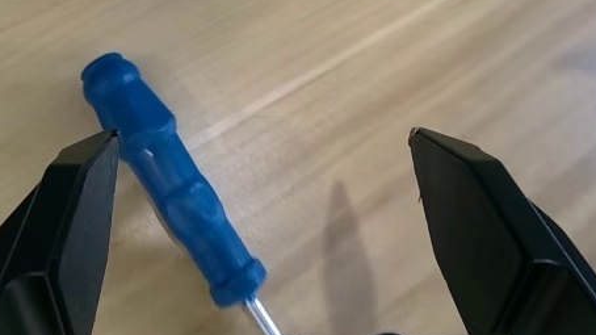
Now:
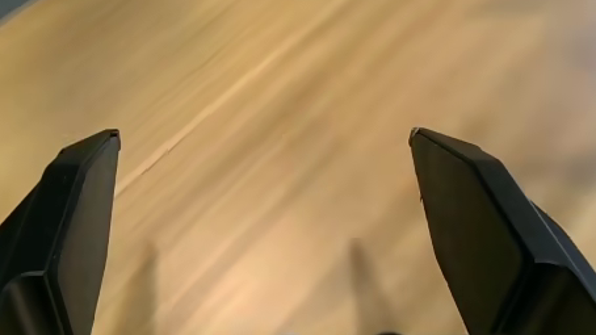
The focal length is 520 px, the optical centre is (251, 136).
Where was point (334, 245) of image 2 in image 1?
hidden
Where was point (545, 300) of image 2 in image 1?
on the gripper
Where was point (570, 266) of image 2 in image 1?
on the gripper
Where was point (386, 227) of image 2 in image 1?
hidden
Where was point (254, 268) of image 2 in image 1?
[386, 238]
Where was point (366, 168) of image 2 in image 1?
[521, 154]
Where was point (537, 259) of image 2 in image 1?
on the gripper
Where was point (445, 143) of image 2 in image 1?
on the gripper
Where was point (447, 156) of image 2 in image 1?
on the gripper
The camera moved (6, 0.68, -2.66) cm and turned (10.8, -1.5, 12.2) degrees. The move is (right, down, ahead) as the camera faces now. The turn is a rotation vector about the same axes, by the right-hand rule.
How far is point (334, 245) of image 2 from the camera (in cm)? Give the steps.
Same point in image 1: hidden, so can't triangulate
Depth ≈ 19.7 cm
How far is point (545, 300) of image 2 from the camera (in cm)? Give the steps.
Same point in image 1: it moves with the camera, so can't triangulate
Depth ≈ 8.3 cm
